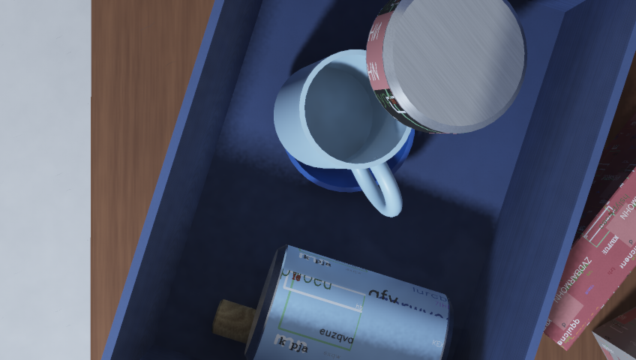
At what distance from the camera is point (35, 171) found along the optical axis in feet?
4.030

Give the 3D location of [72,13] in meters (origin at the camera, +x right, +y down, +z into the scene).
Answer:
(-0.318, -0.215, 1.223)

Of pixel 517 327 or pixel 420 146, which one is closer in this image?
pixel 517 327

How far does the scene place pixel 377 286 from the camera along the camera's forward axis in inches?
21.73

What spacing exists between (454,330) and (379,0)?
0.223 m

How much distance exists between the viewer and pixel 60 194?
4.032 ft

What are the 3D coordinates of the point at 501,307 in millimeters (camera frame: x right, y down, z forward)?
(104, 73, 538)

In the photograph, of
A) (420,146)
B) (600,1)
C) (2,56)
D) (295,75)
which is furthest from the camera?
(2,56)

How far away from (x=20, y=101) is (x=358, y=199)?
2.423 feet

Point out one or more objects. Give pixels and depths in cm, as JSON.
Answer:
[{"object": "can", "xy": [345, 313], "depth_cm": 53.6}]

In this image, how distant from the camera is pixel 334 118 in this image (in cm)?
60.2

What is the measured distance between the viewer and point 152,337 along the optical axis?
0.610 meters

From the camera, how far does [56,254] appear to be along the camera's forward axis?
123.1 centimetres

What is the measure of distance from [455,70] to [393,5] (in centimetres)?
4.8

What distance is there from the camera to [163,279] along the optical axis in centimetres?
57.0

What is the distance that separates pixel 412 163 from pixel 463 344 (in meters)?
0.122

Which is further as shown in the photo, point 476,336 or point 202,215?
point 202,215

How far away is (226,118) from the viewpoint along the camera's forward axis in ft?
2.042
